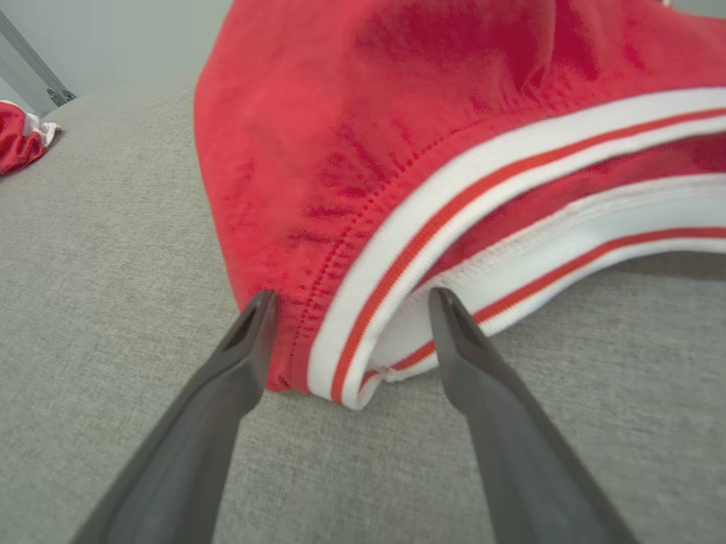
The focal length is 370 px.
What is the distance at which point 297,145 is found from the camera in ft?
0.30

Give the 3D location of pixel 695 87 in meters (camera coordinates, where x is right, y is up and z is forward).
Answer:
(0.085, 0.047, 0.097)

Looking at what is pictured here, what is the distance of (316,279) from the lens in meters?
0.10

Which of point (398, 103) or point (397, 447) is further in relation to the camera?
point (397, 447)

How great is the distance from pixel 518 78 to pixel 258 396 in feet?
0.33

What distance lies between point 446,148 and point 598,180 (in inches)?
1.63

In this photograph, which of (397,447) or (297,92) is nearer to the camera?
(297,92)

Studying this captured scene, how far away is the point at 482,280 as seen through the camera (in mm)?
108

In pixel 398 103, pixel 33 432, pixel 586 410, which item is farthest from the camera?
pixel 33 432

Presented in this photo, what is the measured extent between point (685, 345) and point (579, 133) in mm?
75

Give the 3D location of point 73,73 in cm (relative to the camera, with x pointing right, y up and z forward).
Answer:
(-69.0, 47.7, 82.5)

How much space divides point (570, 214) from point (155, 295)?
17.7 centimetres

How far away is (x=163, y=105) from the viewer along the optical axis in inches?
12.43

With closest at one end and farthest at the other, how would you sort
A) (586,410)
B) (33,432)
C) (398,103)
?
(398,103)
(586,410)
(33,432)

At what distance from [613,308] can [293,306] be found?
0.344 feet

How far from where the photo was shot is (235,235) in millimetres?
109

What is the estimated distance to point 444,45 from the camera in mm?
90

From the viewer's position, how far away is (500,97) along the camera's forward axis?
3.72 inches

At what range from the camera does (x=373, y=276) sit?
0.318 ft

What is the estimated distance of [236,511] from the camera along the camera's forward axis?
0.12 m

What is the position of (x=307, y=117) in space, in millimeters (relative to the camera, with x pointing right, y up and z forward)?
(-14, 38, 91)

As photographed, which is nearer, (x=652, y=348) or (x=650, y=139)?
(x=650, y=139)

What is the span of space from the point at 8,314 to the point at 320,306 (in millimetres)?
220
